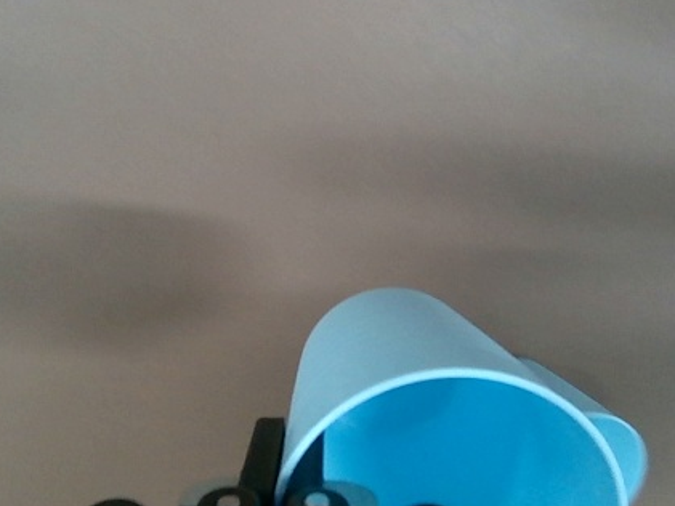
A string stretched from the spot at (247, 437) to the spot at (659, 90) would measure 0.310 metres.
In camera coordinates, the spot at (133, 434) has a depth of 0.355 metres.
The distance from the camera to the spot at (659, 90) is 0.349 metres.
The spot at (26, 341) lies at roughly 0.327 metres from the camera.
